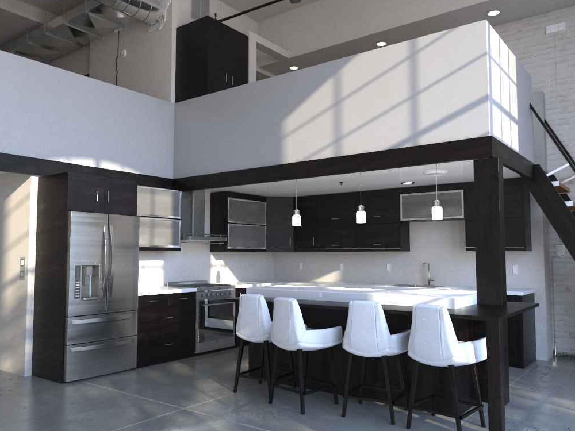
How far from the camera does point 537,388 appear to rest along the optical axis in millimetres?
5014

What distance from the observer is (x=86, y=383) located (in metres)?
5.24

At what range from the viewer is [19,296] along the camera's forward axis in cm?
567

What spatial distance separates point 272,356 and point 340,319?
36.5 inches

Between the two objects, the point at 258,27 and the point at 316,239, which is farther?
the point at 258,27

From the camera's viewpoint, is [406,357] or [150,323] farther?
[150,323]

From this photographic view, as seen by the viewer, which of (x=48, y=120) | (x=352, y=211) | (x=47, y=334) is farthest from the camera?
(x=352, y=211)

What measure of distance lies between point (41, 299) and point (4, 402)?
4.14 ft

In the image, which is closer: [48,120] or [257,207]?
[48,120]

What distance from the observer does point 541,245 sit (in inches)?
254

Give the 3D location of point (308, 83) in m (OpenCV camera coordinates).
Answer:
(0.24, -1.53, 5.94)

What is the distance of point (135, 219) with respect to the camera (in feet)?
19.5

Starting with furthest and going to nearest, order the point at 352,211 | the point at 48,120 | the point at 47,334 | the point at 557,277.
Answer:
the point at 352,211, the point at 557,277, the point at 48,120, the point at 47,334

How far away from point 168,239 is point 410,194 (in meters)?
3.40

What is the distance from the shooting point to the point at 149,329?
6024 mm

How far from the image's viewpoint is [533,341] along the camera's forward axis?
631 centimetres

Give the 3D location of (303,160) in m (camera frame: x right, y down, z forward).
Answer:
(0.18, -0.64, 5.91)

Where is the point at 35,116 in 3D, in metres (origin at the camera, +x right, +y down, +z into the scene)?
(-2.82, -1.11, 5.73)

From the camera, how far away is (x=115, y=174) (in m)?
6.49

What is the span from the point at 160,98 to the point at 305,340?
15.5 feet

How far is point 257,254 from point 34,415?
193 inches

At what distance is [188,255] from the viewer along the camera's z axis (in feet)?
24.4

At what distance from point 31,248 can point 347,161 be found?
360 centimetres
